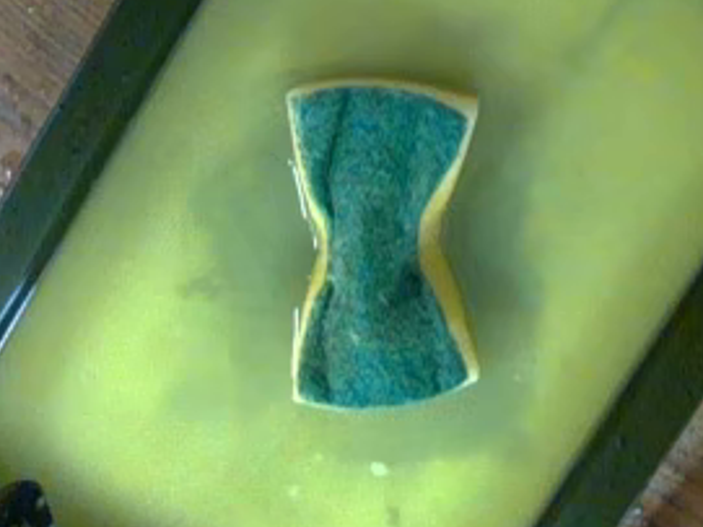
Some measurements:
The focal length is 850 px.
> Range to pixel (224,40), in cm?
Around 25.7 cm.
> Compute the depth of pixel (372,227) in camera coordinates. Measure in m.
Around 0.235 m.
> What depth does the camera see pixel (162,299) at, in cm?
Around 27.0 cm.
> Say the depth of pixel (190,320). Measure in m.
Around 0.271 m.
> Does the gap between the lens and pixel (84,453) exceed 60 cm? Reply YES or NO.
NO.
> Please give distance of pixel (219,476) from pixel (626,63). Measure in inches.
Around 7.1 in.
